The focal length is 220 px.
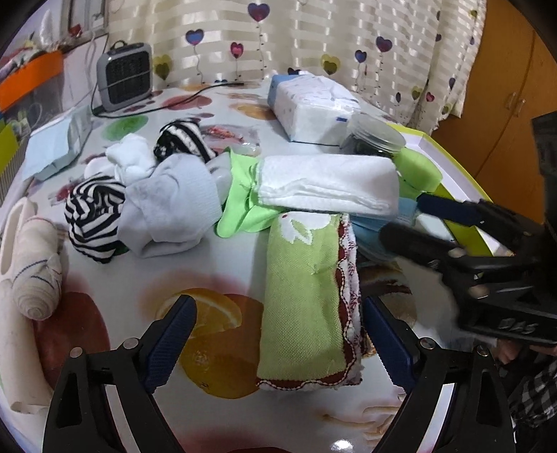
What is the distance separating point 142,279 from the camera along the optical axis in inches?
4.97

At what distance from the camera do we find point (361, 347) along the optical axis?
0.09 m

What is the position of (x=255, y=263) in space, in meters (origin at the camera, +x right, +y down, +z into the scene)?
(-0.016, 0.026, 0.149)

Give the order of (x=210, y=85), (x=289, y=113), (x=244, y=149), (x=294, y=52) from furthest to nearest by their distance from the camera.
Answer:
(x=294, y=52), (x=210, y=85), (x=289, y=113), (x=244, y=149)

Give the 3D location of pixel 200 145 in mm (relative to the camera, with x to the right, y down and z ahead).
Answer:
(-53, -55, 137)

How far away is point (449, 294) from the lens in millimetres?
155

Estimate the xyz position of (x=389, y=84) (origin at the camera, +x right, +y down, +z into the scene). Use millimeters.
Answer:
(437, -567, 656)

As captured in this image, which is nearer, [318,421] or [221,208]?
[318,421]

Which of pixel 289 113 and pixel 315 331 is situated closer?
pixel 315 331

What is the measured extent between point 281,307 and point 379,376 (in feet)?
0.28

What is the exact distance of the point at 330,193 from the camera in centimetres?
13.8

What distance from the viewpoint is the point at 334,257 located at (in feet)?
0.41

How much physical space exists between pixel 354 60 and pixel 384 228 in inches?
27.03

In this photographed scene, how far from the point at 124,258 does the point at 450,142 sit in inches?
48.35

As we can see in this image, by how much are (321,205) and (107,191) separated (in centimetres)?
15.8

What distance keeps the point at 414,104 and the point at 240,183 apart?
1.04 meters

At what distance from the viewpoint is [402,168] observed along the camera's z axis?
0.583 feet

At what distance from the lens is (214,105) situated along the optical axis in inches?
12.66

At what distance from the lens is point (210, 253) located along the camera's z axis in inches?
5.85

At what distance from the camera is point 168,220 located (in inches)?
4.77

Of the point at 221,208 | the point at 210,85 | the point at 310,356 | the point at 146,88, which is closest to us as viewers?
the point at 310,356

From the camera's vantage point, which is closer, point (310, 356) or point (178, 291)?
point (310, 356)

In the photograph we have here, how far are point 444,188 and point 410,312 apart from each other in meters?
0.17
